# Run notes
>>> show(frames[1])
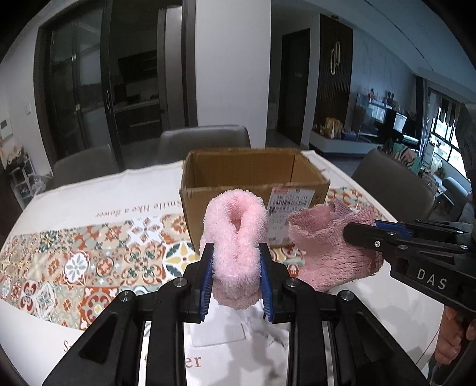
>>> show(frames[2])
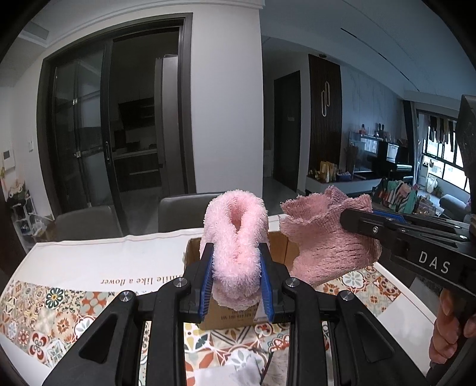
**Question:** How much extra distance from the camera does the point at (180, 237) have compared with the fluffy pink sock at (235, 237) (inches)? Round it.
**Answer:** Roughly 21 in

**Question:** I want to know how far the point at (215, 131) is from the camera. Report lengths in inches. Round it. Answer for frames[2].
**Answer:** Roughly 53 in

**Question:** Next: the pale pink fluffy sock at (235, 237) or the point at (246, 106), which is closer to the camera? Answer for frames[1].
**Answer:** The pale pink fluffy sock at (235, 237)

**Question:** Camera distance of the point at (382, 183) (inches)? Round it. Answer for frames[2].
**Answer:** Roughly 45 in

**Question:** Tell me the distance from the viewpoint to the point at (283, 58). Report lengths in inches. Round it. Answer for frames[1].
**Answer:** Roughly 102 in

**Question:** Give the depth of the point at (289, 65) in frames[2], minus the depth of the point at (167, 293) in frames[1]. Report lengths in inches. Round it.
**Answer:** 91 in

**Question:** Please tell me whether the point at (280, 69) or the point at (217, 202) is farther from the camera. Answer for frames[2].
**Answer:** The point at (280, 69)

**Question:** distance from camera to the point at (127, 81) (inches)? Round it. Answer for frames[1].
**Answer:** Roughly 96 in

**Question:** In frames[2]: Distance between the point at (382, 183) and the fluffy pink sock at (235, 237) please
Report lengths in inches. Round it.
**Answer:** Roughly 64 in

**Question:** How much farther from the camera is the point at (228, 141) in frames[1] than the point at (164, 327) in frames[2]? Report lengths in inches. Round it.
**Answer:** 26 in

